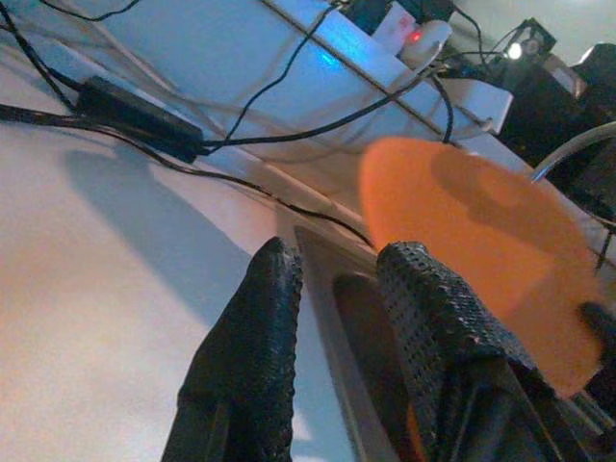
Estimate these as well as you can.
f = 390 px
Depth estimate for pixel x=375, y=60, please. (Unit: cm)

47.5 centimetres.

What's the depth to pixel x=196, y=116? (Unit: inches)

18.9 inches.

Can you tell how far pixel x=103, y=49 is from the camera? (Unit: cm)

43.3 centimetres.

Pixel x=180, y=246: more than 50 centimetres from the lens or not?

No.

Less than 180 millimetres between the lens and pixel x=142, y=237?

No.

